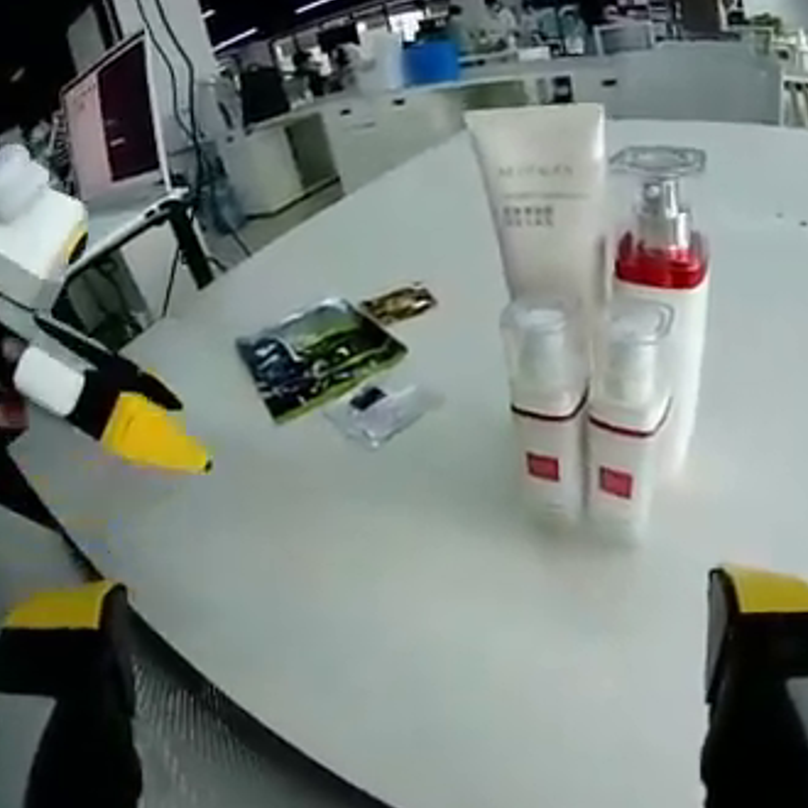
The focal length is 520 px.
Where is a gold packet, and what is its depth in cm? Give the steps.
Position in the image: (397, 302)
Edge pixels: (369, 315), (432, 294)
Span in pixels = sqrt((432 - 369)^2 + (315 - 294)^2) = 66 px
Physical span ≈ 6.1 cm
Distance = focal length * physical span / span in pixels = 520 * 6.1 / 66 = 48.1 cm
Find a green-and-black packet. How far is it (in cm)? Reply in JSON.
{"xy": [319, 358], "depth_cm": 42.5}
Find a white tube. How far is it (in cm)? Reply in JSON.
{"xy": [534, 199], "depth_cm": 20.7}
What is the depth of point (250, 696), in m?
0.194
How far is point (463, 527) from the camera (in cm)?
25.7
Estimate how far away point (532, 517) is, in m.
0.252
